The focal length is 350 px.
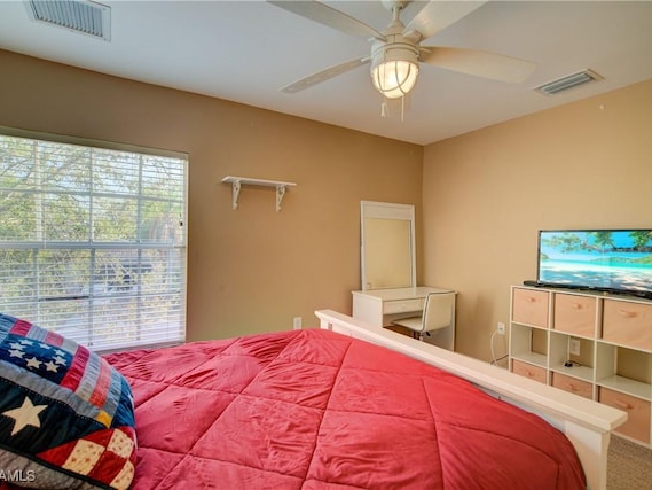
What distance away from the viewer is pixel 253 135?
125 inches

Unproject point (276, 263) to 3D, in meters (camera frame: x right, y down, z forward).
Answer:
(-0.47, 0.17, 3.31)

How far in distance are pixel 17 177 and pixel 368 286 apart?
306cm

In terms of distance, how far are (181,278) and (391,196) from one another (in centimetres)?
245

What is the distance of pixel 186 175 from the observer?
2.86m

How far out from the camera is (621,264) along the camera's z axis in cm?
254

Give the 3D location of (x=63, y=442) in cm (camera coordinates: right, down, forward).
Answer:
(-58, 43, 77)

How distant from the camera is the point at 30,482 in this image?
729 millimetres

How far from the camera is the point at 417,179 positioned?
4.30 meters

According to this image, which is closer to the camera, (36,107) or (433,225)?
(36,107)

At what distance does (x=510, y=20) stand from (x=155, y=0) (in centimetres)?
188

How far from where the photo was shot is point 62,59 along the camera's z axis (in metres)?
2.35

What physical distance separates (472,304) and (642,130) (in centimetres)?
205

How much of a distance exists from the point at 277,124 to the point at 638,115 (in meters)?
2.86

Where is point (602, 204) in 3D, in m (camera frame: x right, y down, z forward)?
(2.21, -0.32, 2.82)

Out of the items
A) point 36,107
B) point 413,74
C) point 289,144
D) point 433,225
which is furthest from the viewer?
point 433,225

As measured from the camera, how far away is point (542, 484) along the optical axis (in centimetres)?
95

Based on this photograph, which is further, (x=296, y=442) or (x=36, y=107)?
(x=36, y=107)

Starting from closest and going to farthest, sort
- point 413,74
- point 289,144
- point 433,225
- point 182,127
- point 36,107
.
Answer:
1. point 413,74
2. point 36,107
3. point 182,127
4. point 289,144
5. point 433,225

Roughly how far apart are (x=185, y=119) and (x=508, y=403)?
2.88 metres

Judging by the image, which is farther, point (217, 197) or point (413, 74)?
point (217, 197)

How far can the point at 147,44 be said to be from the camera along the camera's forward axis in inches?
85.6

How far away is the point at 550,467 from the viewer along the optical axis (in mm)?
994
